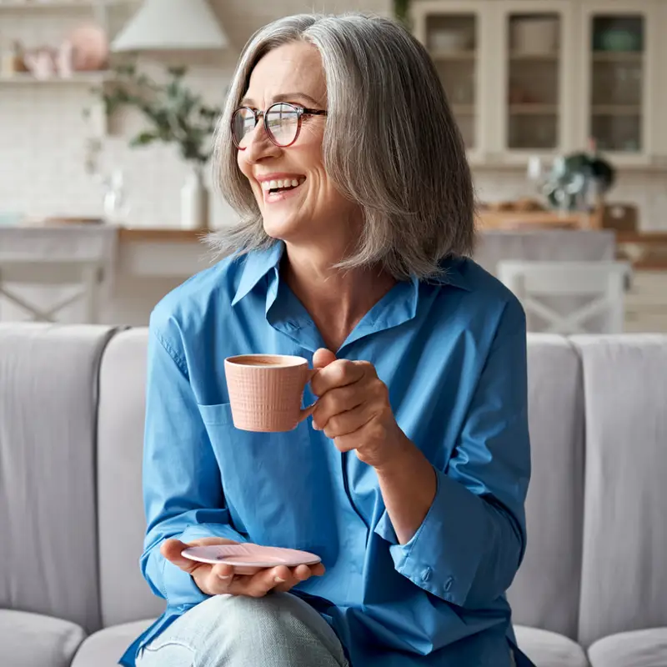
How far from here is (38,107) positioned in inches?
266

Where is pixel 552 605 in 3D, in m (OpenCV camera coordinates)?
(0.34, 0.43, 1.57)

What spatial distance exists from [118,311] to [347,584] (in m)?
2.95

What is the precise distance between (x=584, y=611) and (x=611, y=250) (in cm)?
202

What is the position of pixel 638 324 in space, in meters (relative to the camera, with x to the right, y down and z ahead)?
(1.80, -0.05, 5.93)

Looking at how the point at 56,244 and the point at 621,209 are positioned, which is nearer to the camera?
the point at 56,244

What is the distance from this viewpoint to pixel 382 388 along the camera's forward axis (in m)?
0.96

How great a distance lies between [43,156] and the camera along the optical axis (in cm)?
679

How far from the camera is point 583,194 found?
4.33 metres

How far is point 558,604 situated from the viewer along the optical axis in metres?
1.57

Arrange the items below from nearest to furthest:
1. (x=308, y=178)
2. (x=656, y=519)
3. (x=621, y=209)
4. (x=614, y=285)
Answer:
(x=308, y=178), (x=656, y=519), (x=614, y=285), (x=621, y=209)

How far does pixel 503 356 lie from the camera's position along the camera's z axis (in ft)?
3.87

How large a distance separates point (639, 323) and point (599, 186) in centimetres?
184

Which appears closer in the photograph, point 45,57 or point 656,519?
point 656,519

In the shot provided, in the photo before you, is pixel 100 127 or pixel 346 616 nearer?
pixel 346 616

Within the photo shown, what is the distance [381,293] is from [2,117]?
6135mm

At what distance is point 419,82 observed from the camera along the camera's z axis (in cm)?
115

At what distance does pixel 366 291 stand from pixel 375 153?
19cm

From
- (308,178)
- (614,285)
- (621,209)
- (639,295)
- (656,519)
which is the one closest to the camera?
(308,178)

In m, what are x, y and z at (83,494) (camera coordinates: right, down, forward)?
(-0.40, 0.26, 1.59)

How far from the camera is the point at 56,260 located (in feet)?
11.0

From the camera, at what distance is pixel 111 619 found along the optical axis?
1588 mm

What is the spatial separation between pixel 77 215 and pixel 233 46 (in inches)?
61.6
